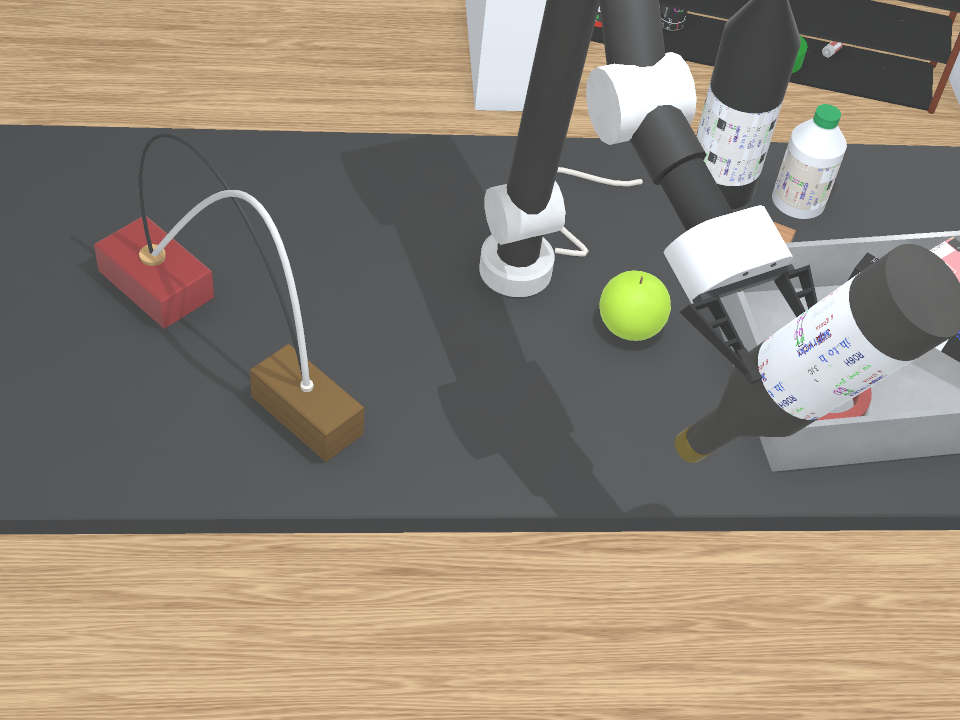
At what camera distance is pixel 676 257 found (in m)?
1.184

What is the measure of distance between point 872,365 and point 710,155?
72.9 centimetres

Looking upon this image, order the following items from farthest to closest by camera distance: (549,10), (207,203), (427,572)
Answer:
(427,572)
(207,203)
(549,10)

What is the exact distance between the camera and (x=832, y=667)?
2.442 m

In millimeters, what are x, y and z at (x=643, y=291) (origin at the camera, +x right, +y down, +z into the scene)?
(180, -75, 1624)

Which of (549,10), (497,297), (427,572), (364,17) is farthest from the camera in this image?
(364,17)

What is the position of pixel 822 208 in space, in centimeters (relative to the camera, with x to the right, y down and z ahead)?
(42.4, -18.8, 182.7)

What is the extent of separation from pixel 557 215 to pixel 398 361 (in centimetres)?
23.8

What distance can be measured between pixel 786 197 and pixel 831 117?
0.122 metres

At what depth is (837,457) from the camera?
1571 millimetres

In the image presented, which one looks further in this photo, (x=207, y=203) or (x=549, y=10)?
(x=207, y=203)

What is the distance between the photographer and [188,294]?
1.620 m

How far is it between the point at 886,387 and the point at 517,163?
0.488 metres

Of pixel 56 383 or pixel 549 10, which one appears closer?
pixel 549 10

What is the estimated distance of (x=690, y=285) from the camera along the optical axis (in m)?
1.180

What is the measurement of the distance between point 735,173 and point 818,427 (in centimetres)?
39.4

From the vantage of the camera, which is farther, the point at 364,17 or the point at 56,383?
the point at 364,17

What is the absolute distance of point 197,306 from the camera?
5.401 feet

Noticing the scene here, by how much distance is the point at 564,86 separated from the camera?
4.778 feet

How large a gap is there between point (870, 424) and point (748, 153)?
1.291 ft

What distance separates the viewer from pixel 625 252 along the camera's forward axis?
176.3cm

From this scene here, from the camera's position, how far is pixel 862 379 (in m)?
1.106

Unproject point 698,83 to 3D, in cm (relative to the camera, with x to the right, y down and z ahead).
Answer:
(50.3, -63.6, 339.6)
